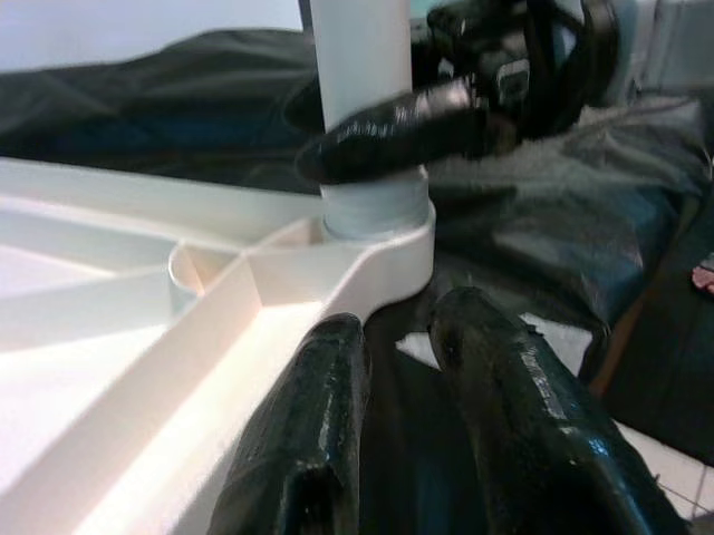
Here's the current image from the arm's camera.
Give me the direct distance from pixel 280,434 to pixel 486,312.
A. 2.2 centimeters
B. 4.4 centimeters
B

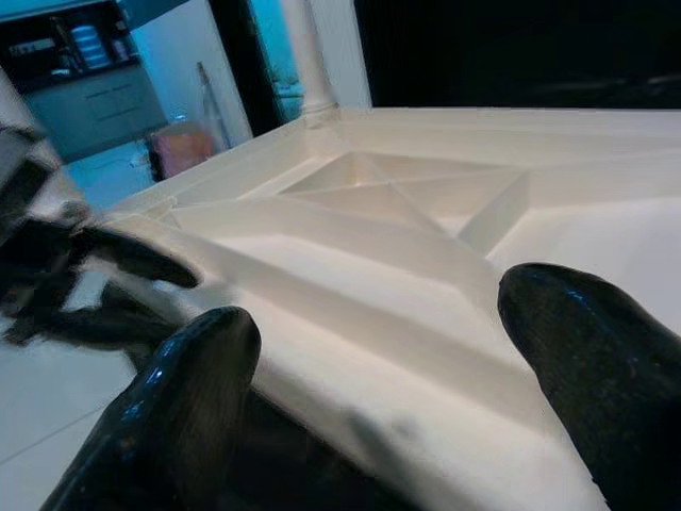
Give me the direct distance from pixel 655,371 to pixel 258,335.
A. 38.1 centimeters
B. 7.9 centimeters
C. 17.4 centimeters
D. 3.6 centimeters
B

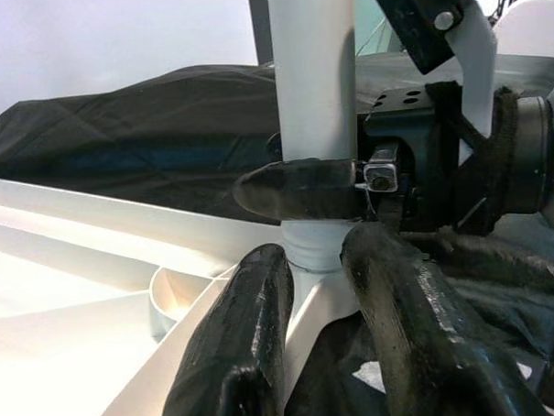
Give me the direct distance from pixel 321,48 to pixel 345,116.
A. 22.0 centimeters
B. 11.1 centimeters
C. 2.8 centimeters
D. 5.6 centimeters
C

